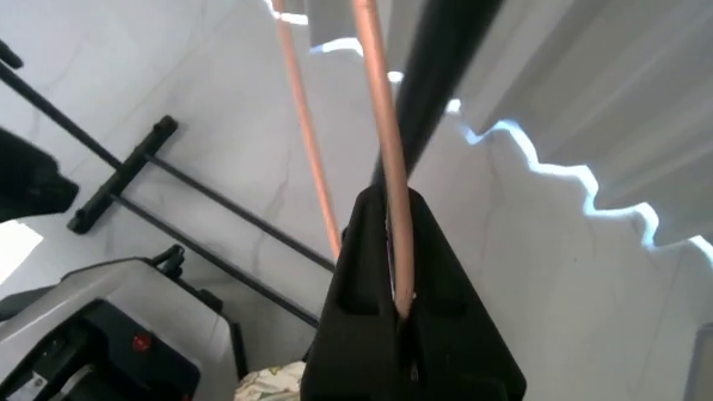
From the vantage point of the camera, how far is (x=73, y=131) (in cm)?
86.4

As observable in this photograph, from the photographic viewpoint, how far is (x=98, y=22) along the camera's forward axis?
1.239 metres

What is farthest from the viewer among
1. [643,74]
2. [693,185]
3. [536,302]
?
[536,302]

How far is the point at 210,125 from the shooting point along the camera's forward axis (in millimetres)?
1153

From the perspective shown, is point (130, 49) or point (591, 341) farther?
point (130, 49)

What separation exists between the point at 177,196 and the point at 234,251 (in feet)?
0.760

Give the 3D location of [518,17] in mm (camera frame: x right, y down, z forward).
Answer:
(325, -367, 776)

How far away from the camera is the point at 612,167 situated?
3.313ft

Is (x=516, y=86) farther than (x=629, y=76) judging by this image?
Yes

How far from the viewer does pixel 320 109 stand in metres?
1.184

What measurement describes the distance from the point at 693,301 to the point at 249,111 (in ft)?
4.520

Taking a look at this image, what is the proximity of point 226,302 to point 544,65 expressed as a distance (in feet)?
3.132

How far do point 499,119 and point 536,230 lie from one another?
1.093 ft

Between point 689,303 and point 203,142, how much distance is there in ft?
4.751

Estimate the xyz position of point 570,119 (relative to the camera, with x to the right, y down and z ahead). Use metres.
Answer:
(0.523, -0.198, 0.948)

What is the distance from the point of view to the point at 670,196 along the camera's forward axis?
3.146 feet

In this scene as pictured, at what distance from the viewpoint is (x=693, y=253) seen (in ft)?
3.560

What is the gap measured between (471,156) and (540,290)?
1.389 ft

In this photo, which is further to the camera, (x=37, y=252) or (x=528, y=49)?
(x=37, y=252)

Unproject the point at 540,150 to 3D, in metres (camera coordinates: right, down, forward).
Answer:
(0.528, -0.143, 1.114)

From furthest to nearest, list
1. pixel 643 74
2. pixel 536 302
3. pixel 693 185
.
pixel 536 302, pixel 693 185, pixel 643 74

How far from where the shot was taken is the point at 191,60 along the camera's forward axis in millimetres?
1215

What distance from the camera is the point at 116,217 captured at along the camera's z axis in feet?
3.458
